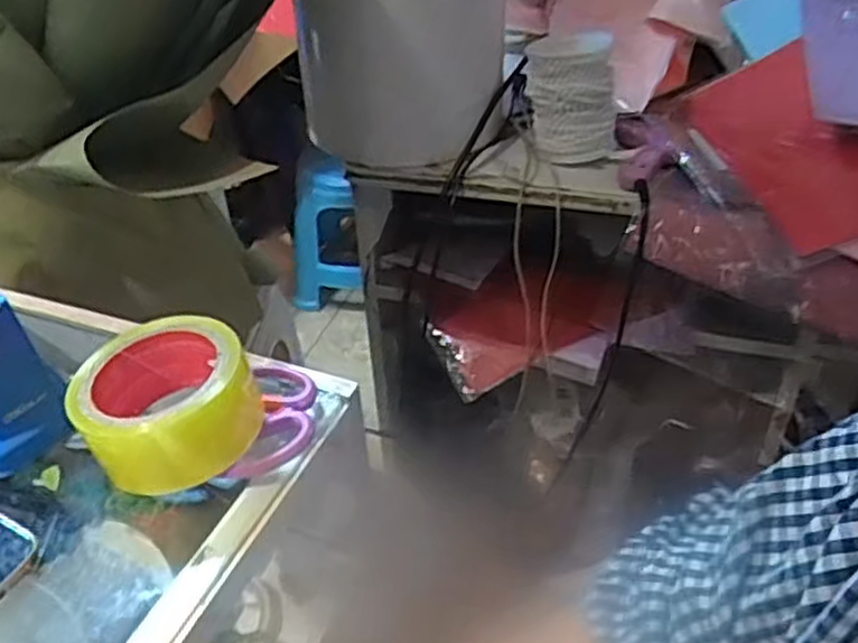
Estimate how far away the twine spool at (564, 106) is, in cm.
85.0
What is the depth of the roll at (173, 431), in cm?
48.2
